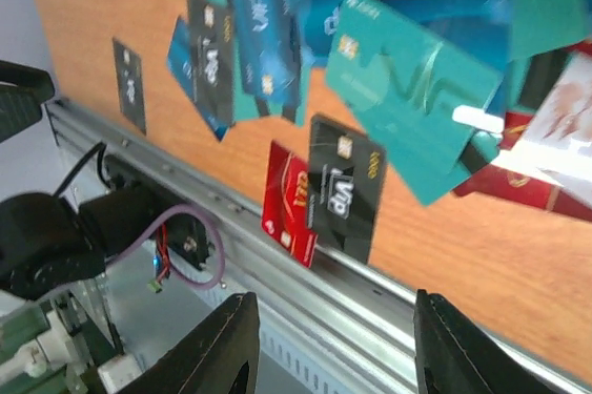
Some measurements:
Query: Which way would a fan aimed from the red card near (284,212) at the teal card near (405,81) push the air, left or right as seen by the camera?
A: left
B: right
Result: B
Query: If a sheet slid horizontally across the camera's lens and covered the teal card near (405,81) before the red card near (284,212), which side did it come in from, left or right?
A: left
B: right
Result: B
